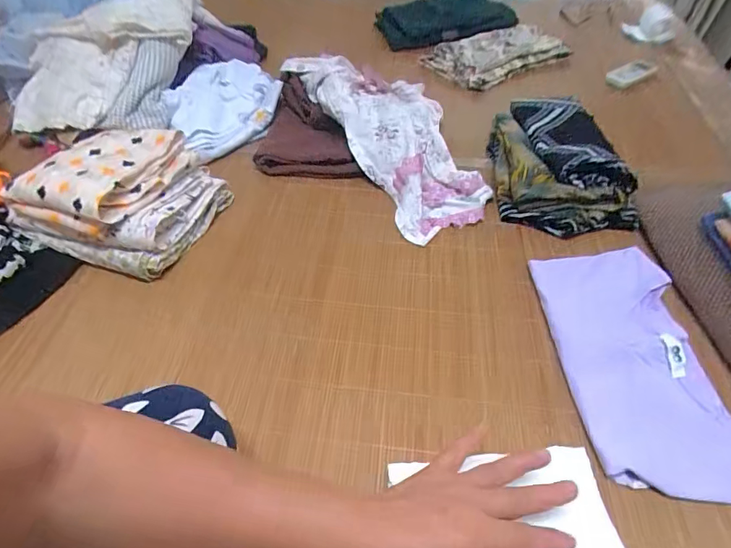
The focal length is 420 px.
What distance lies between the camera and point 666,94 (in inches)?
39.40

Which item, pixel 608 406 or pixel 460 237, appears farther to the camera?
pixel 460 237

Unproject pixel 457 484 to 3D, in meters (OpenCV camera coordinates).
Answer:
(0.072, 0.164, 0.328)

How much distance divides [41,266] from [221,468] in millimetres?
506

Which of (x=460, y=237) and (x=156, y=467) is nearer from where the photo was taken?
(x=156, y=467)

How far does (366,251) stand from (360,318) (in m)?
0.124

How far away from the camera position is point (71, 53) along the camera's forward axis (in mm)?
837

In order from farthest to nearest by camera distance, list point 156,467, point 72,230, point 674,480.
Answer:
point 72,230, point 674,480, point 156,467

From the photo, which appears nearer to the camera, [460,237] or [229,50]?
[460,237]

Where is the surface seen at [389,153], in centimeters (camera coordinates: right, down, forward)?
(4.1, -20.5, 71.5)

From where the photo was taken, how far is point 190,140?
0.768m

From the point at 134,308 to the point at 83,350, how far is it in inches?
3.11

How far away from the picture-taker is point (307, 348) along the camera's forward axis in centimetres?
53.3

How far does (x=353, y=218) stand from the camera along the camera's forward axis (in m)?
0.712

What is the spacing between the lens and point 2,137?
3.145 ft

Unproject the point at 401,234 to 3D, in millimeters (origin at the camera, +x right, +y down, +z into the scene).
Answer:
(56, -62, 648)

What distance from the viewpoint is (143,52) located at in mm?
803

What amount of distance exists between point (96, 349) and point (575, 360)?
597mm

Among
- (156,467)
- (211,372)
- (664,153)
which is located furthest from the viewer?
(664,153)

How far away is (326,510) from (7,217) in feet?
2.201

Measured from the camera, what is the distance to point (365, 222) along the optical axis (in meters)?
0.697

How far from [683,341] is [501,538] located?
349mm

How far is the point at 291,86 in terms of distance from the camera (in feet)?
2.761
